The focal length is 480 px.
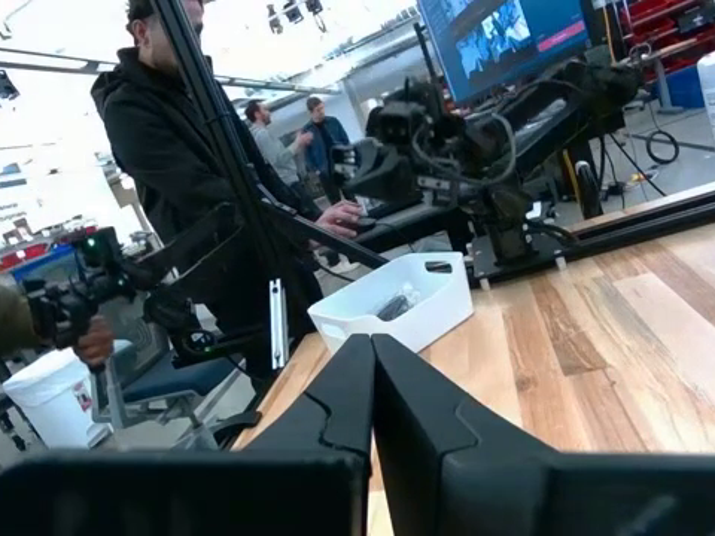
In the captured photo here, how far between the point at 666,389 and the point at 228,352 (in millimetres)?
693

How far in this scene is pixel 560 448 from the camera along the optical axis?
37.7 centimetres

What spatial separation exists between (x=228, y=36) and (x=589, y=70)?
4.694m

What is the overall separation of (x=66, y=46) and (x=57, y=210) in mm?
1284

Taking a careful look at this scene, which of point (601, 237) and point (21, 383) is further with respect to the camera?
point (21, 383)

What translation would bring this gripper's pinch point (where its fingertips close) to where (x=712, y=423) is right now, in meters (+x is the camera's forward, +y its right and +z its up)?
(0.240, 0.243, -0.089)

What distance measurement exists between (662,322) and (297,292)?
0.515 metres

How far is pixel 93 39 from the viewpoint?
3.661m

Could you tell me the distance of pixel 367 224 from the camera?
45.75 inches

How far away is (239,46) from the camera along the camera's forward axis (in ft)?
15.350

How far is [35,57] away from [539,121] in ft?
13.684

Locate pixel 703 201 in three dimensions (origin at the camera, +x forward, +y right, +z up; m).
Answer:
(0.706, 0.484, 0.093)

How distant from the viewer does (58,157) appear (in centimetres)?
386.6

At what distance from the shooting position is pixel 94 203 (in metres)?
3.997

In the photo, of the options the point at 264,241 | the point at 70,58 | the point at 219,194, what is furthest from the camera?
the point at 70,58

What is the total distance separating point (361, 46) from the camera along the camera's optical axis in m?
4.924

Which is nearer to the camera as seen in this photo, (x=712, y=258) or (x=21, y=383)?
(x=712, y=258)

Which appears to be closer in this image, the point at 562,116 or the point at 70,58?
the point at 562,116

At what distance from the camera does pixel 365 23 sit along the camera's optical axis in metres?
4.889

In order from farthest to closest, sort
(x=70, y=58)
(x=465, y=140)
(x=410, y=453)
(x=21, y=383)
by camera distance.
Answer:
(x=70, y=58) → (x=21, y=383) → (x=465, y=140) → (x=410, y=453)

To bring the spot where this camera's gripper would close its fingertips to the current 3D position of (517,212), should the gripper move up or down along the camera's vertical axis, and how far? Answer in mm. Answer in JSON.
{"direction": "up", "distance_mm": 98}

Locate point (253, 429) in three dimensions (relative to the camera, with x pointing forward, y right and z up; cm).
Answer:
(58.2, -12.7, -19.8)

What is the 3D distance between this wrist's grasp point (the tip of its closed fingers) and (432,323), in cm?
52.7

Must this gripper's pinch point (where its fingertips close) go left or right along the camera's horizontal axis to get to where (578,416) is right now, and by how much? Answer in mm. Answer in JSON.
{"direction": "right", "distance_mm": 177}

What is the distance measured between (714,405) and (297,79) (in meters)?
5.032

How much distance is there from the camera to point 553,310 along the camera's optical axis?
0.597 m

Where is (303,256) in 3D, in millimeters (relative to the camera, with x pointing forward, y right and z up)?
(819, -94, 19)
